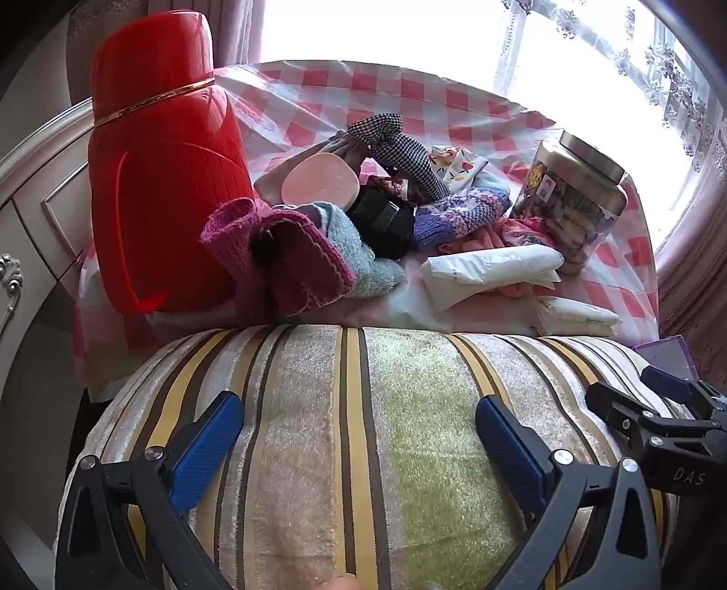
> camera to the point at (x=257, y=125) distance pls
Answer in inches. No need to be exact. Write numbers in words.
Fifteen inches.
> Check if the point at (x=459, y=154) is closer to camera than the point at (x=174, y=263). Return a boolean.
False
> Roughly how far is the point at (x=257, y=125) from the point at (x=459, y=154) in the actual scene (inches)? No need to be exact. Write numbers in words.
Thirteen inches.
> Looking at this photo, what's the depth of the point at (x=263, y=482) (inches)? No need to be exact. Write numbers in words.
Three inches.
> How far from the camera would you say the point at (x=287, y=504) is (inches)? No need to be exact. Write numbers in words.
Three inches.
